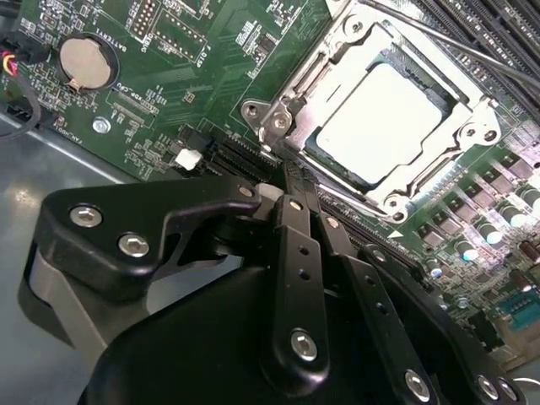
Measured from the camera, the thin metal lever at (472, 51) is 13.2 centimetres away.
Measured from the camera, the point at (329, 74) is 13.3 centimetres away.
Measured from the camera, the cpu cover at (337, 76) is 13.3 centimetres away.
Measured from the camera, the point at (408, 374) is 6.6 centimetres away.
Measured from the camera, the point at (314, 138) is 15.0 centimetres away.
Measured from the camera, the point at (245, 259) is 11.1 centimetres away.
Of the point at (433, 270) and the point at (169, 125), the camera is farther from the point at (433, 270).
